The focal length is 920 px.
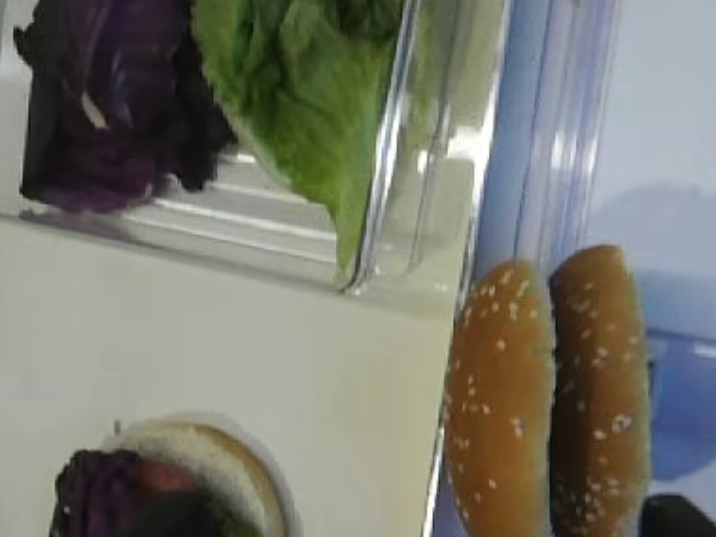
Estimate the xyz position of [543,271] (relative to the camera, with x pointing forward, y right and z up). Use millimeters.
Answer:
(316, 64, -1)

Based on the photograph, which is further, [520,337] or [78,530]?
[78,530]

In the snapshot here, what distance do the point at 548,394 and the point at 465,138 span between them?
0.457ft

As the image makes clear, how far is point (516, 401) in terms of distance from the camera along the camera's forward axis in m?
0.212

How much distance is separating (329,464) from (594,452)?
14.9cm

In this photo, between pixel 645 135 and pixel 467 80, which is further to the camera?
pixel 467 80

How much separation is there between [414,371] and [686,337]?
98 millimetres

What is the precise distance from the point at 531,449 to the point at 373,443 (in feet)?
0.463

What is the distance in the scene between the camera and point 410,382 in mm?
337

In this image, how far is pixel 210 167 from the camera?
37.6 cm

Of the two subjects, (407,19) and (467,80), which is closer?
(407,19)

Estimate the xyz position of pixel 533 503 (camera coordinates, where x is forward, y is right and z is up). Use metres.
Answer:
(0.211, 0.041, -0.055)

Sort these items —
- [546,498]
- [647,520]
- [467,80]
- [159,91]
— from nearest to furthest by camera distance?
[647,520] < [546,498] < [467,80] < [159,91]

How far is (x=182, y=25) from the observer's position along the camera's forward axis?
0.347m

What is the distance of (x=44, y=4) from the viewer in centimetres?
38.6

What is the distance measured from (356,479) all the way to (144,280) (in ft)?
0.407

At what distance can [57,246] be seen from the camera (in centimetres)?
41.5

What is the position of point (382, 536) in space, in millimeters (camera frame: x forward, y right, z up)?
(341, 9, -100)

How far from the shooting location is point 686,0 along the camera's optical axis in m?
0.300

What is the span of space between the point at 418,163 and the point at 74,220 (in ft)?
0.531

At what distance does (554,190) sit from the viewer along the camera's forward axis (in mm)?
316

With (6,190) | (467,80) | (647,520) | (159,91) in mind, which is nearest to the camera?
(647,520)

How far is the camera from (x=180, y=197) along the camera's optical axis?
38.5 centimetres
